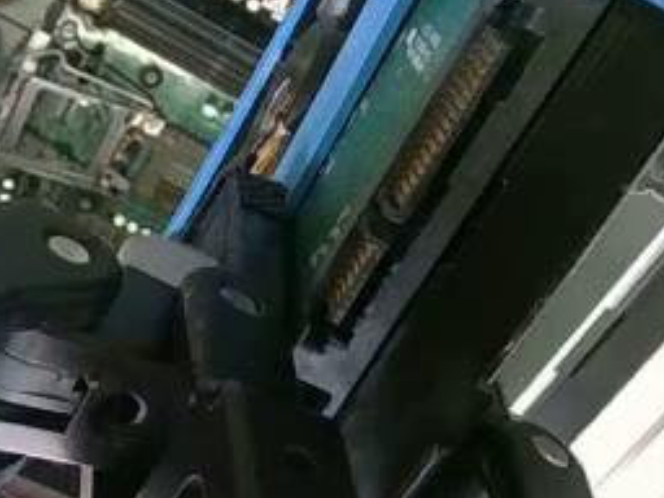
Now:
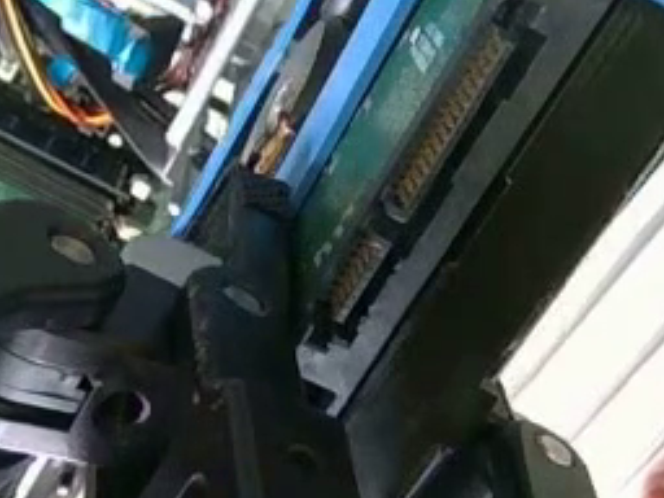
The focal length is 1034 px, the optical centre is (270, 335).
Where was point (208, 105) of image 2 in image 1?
hidden
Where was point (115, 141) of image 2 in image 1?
hidden
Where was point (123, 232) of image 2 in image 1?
hidden
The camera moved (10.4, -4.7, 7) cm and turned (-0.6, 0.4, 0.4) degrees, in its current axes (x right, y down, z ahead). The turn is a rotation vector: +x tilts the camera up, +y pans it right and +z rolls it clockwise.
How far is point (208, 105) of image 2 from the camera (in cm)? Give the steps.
In image 1: hidden, so can't triangulate
Estimated depth ~ 27.0 cm
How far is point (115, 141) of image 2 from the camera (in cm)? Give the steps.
In image 1: hidden, so can't triangulate
Estimated depth ~ 40.2 cm
